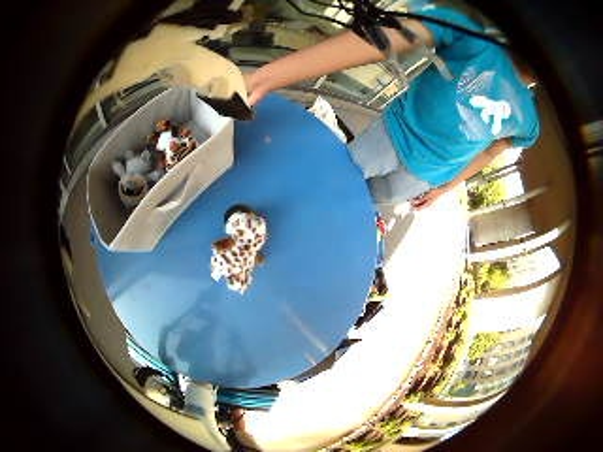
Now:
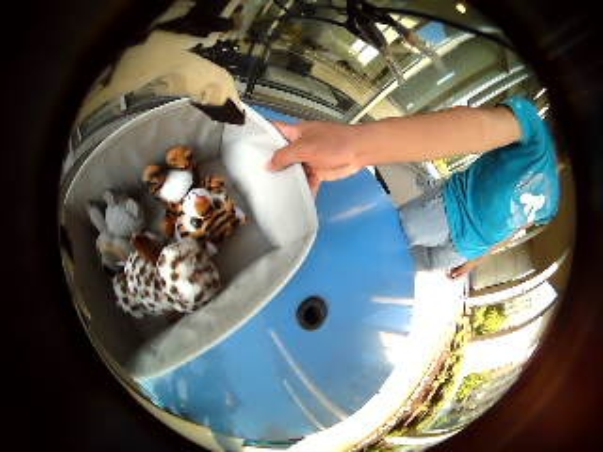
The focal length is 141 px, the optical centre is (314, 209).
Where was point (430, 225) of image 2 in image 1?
[373, 148]
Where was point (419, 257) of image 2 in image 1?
[377, 189]
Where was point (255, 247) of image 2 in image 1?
hidden
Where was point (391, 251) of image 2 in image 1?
[334, 176]
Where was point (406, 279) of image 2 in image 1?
[359, 206]
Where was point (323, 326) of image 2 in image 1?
hidden
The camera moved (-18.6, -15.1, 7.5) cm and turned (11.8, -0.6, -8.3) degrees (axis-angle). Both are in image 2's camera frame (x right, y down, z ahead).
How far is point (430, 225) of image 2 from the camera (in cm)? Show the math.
Same point in image 1: (373, 148)
Lens distortion: too large to triangulate
Depth ≈ 44.8 cm
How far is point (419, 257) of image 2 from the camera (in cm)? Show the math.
Same point in image 1: (377, 189)
Lens distortion: too large to triangulate
Depth ≈ 58.7 cm
